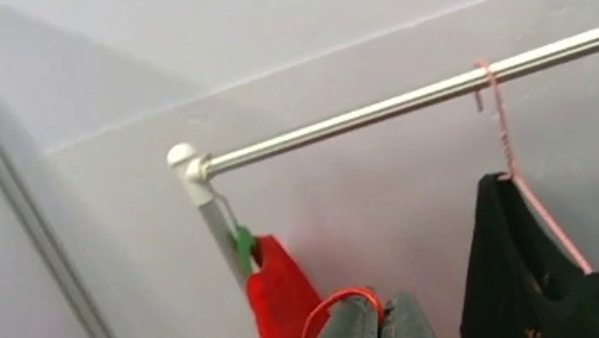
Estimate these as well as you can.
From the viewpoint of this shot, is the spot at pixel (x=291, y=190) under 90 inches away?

yep

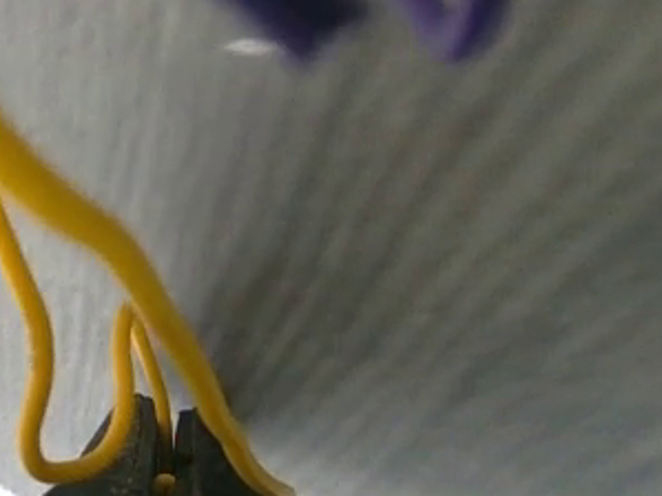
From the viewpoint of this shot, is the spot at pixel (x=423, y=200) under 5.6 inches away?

yep

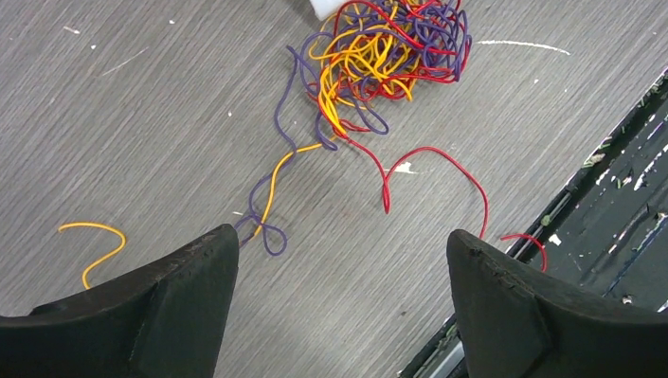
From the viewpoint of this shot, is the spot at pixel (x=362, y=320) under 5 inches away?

nope

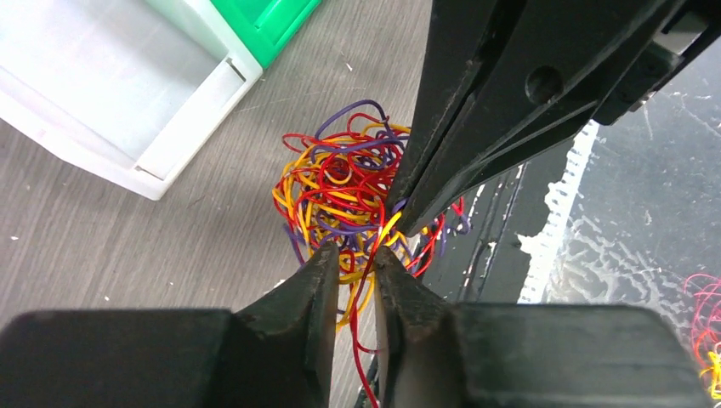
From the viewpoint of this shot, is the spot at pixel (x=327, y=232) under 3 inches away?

nope

